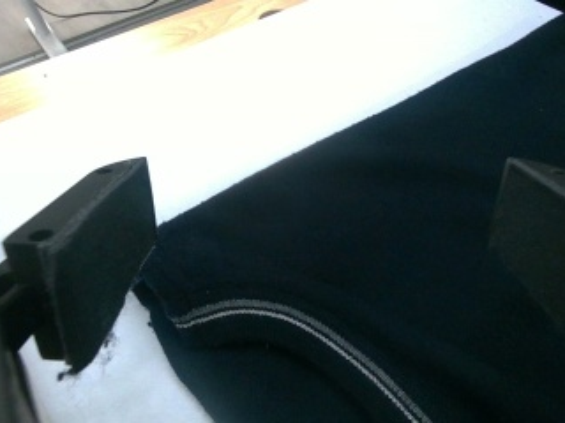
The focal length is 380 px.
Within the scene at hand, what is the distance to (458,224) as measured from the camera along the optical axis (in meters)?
0.249

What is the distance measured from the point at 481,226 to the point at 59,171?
30.0cm

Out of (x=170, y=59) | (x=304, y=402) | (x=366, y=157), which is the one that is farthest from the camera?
(x=170, y=59)

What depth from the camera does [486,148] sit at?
0.945 feet

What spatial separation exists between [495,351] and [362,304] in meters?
0.075

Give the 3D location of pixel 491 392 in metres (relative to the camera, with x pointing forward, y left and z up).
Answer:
(0.190, -0.107, -0.093)

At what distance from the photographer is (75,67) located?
15.44 inches

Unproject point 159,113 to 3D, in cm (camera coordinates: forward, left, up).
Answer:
(32.5, 10.2, 8.2)

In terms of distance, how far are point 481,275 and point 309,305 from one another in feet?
0.356

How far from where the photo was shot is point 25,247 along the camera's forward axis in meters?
0.064

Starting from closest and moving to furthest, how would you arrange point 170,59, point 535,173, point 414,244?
point 535,173
point 414,244
point 170,59

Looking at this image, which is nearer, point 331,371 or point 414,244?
point 331,371

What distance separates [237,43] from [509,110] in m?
0.261

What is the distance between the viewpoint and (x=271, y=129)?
31.4 cm

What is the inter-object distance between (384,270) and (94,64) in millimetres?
355

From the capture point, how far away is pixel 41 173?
286 mm

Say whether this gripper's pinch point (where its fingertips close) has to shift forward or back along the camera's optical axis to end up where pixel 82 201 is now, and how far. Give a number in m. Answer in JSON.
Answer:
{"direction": "back", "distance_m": 0.031}

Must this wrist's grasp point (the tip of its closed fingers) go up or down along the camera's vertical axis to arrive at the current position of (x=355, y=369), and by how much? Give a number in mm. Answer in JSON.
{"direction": "down", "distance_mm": 84}

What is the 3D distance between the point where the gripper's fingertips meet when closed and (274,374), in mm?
126

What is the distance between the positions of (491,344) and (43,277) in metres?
0.217

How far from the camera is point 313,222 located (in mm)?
248

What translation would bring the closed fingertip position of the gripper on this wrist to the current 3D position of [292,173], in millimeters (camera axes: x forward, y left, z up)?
(162, 2, 22)

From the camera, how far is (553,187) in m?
0.075

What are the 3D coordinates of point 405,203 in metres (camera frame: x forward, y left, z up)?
(0.257, -0.084, 0.005)

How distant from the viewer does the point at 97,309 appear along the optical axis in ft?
0.247

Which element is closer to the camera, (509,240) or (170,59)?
(509,240)

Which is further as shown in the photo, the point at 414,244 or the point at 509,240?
the point at 414,244
